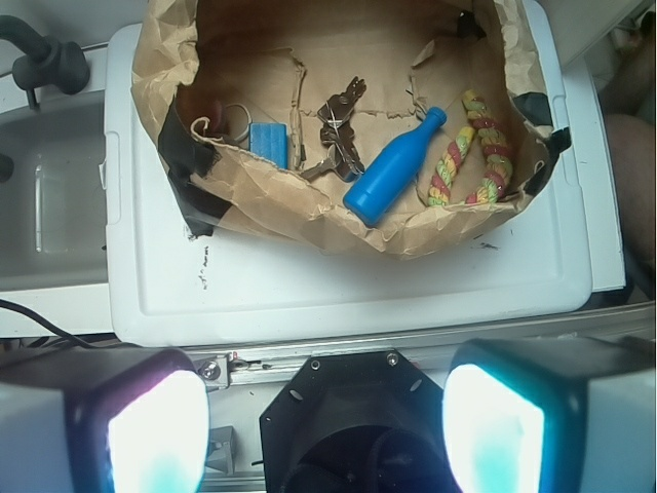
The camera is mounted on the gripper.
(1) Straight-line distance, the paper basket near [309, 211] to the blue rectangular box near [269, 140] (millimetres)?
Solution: 127 millimetres
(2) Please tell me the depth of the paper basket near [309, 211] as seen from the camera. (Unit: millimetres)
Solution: 162 millimetres
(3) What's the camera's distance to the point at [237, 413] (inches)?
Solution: 11 inches
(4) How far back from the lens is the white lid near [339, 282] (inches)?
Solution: 11 inches
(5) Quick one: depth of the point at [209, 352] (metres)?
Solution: 0.28 metres
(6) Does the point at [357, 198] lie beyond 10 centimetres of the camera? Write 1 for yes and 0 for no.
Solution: 1
